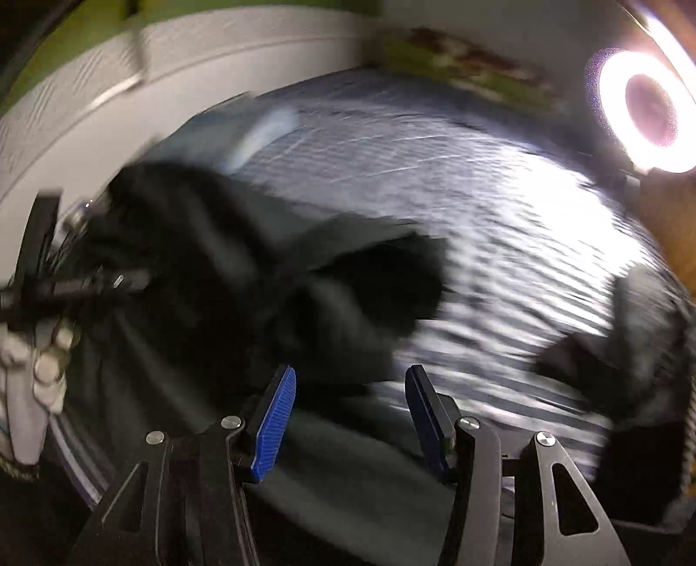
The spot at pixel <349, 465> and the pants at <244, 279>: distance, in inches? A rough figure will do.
7

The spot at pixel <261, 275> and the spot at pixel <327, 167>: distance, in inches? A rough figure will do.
9

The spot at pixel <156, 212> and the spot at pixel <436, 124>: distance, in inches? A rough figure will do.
23

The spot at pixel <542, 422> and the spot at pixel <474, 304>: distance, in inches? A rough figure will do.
5

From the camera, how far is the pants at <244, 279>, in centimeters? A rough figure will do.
22

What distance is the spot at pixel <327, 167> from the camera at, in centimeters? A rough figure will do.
36

